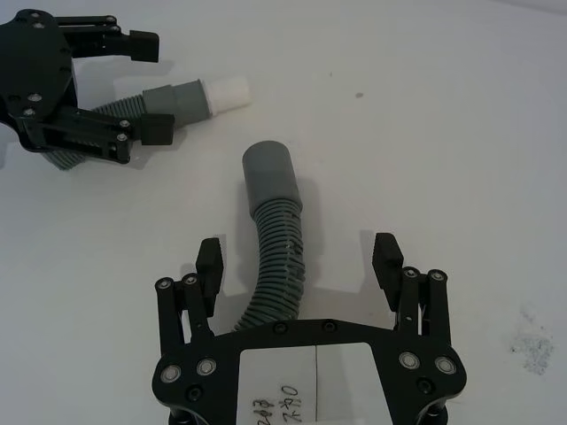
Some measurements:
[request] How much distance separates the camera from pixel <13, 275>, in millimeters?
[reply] 177 mm
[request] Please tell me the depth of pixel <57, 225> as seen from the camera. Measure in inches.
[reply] 7.5 in
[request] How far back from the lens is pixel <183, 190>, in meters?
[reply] 0.196 m
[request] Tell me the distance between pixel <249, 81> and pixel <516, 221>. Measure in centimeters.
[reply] 17.9 cm
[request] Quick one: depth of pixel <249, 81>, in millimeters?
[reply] 232 mm
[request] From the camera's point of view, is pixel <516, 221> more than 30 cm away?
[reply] No
